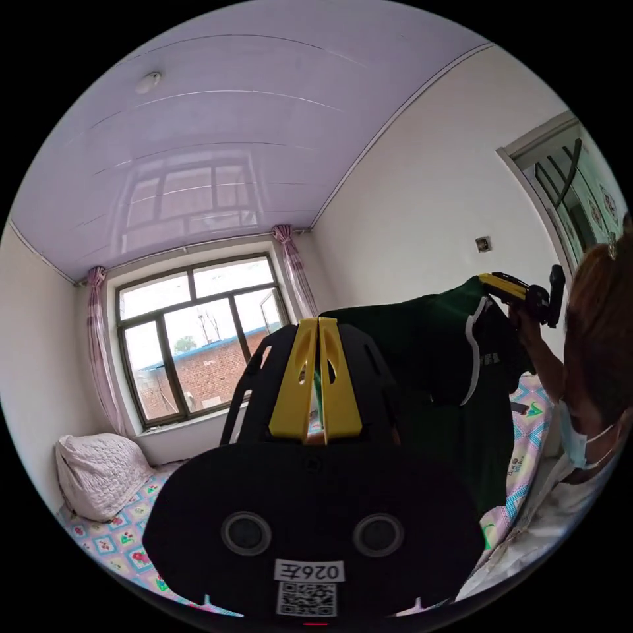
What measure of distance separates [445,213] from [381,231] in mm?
680

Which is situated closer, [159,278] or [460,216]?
[460,216]

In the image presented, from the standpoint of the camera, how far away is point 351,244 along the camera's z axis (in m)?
2.064

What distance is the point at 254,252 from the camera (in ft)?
8.172

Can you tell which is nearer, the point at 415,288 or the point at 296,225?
the point at 415,288

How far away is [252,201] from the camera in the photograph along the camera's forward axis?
5.595ft

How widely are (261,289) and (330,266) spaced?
3.270 feet

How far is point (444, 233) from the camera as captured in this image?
117.4cm

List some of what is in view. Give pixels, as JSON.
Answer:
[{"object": "bed", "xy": [112, 541]}]

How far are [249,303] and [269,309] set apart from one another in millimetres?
281

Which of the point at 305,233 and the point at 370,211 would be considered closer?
the point at 370,211

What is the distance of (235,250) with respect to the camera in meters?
2.270

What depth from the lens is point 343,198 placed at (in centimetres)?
194.8

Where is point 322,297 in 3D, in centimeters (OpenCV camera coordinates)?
(5.5, -31.9, 248.2)

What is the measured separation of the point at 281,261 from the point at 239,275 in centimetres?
61.7

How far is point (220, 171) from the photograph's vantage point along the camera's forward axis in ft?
3.804

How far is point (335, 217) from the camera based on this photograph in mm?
2141

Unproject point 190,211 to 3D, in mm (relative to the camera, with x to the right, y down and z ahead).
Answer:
(-1307, -1114, 1427)
